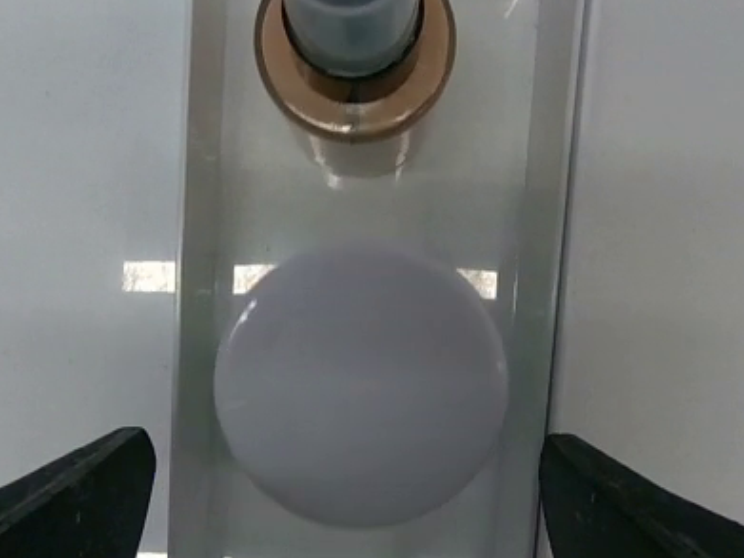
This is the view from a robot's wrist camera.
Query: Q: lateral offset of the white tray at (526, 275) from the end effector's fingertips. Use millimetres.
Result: 44 mm to the right
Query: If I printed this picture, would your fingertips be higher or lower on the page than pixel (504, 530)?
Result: higher
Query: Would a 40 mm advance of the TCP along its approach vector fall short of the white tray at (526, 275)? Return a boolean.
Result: true
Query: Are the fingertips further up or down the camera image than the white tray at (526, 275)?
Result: down
